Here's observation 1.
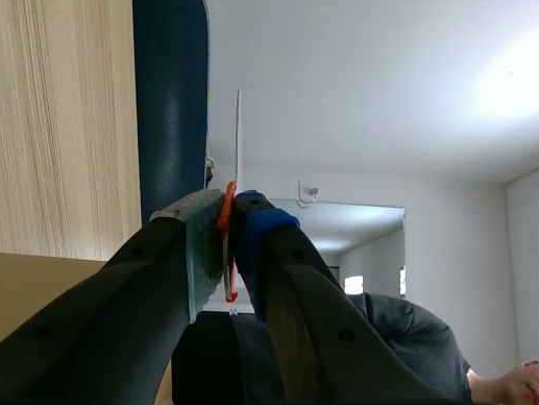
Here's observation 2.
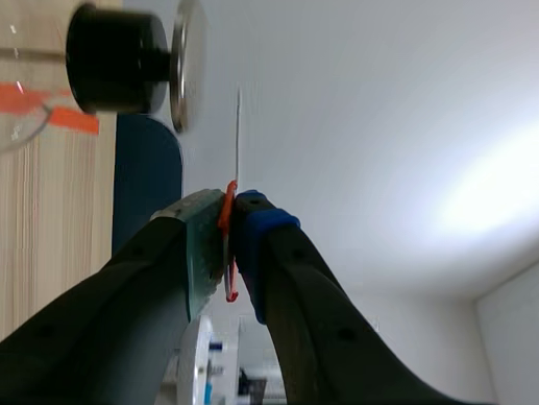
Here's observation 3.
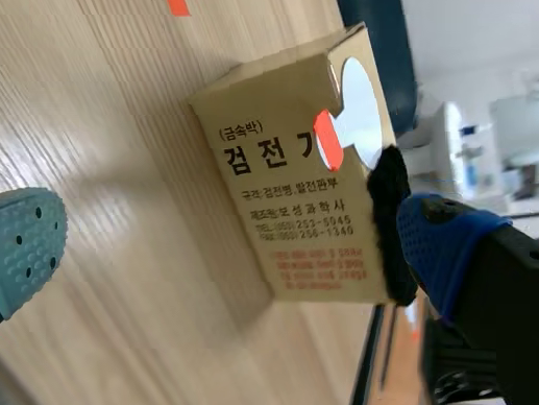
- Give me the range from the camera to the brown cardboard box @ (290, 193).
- 0.28m
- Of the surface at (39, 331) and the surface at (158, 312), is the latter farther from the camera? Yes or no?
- yes
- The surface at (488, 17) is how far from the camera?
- 1.95m
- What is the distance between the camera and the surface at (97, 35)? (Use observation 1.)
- 0.38m
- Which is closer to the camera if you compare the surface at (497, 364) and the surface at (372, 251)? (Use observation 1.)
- the surface at (497, 364)
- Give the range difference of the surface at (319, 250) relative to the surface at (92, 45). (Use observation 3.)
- 0.08m
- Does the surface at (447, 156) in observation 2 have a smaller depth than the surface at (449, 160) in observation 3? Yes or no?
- yes
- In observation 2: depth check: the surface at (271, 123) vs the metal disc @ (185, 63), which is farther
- the surface at (271, 123)
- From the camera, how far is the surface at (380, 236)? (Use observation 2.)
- 2.04m
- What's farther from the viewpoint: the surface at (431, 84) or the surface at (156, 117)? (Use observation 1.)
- the surface at (431, 84)
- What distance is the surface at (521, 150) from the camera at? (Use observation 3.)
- 2.58m
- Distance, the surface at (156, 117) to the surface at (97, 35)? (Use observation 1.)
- 0.19m
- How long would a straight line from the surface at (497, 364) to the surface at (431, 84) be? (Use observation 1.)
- 1.78m
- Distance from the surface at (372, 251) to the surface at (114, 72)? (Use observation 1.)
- 2.82m
